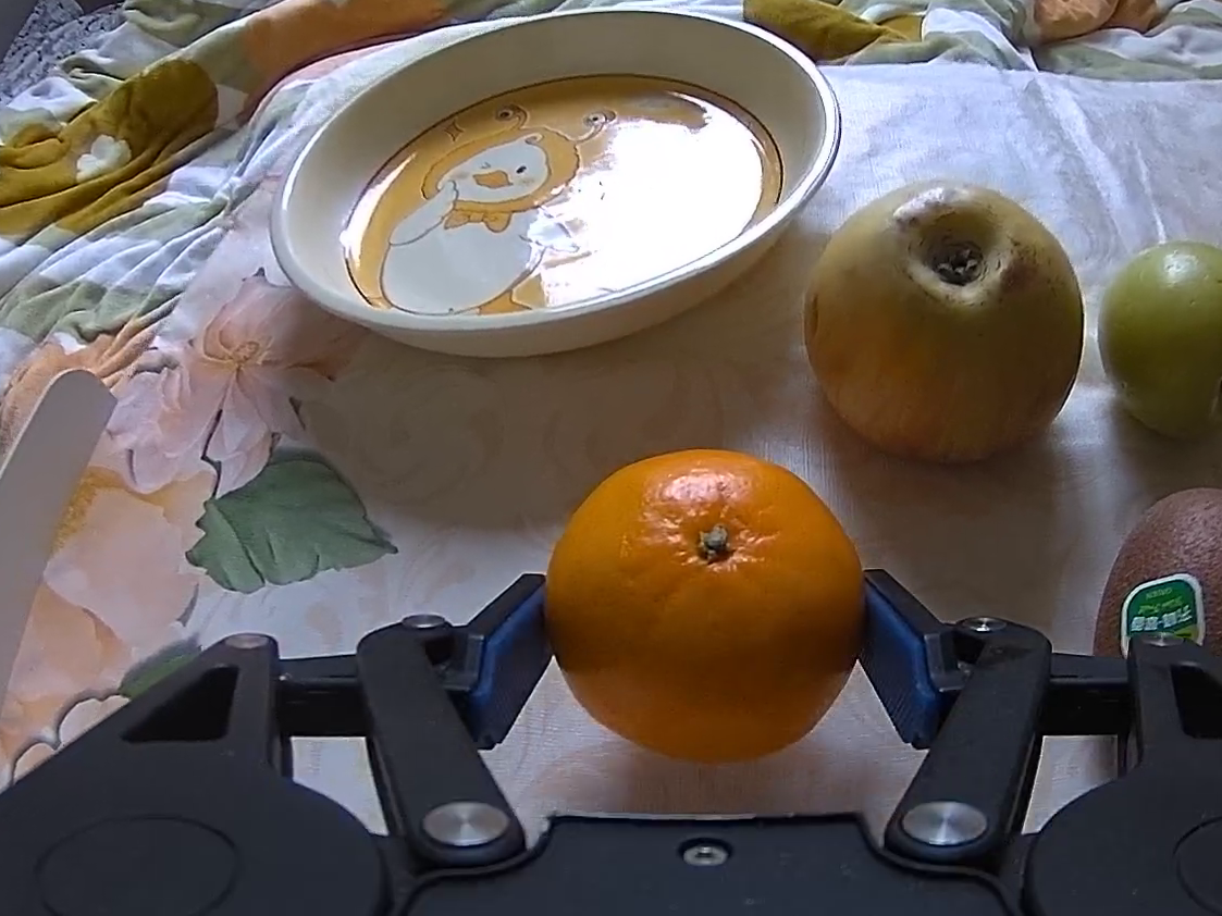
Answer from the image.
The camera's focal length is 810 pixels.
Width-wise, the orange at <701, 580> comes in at 5.1 centimeters.
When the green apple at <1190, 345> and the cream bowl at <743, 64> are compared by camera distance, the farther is the cream bowl.
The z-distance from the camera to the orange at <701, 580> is 12.0 centimeters.
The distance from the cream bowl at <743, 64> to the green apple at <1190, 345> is 19.8 centimeters.
